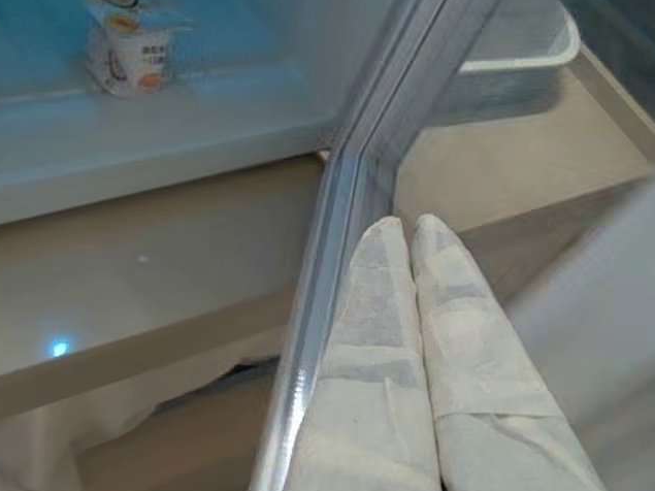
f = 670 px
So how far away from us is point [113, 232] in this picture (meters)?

0.478 meters

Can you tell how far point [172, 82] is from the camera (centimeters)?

50.7 centimeters

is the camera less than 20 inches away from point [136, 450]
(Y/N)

N

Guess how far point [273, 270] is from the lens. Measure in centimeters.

51.1 centimeters

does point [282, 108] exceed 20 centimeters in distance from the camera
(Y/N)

Y

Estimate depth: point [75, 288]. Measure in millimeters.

444 millimeters

